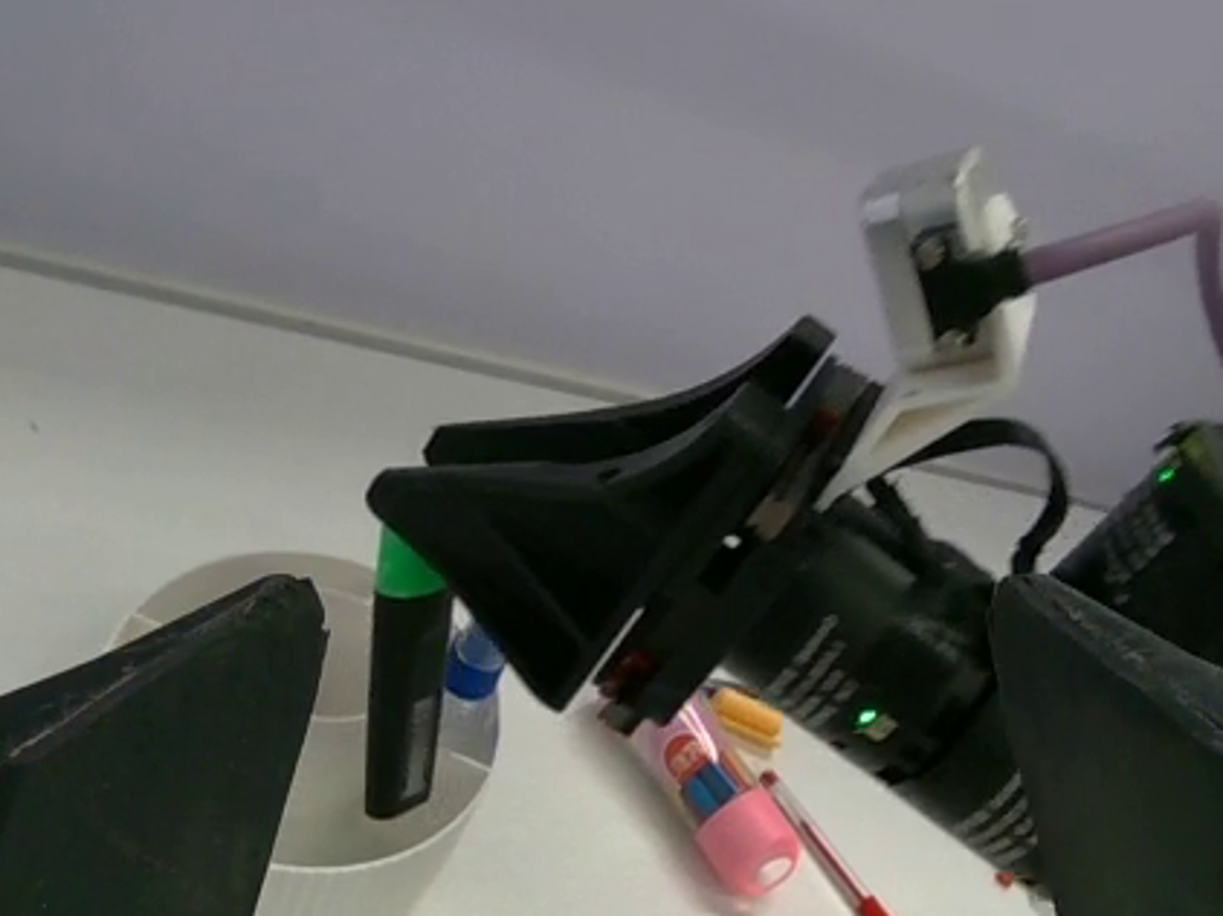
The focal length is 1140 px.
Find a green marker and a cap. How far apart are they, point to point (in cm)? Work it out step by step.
Green marker: pixel (410, 630), depth ~ 31.3 cm
Cap: pixel (752, 844), depth ~ 53.2 cm
Gap across the image ~ 16.8 cm
Depth gap = 53.2 - 31.3 = 21.9 cm
Total distance = sqrt(gap across the image**2 + depth gap**2) = sqrt(16.8**2 + 21.9**2) = 27.6 cm
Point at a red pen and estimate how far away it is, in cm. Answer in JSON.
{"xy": [867, 905], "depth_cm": 57.2}
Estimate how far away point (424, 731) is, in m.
0.33
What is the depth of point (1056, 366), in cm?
96.0
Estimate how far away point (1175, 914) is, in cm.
9.5
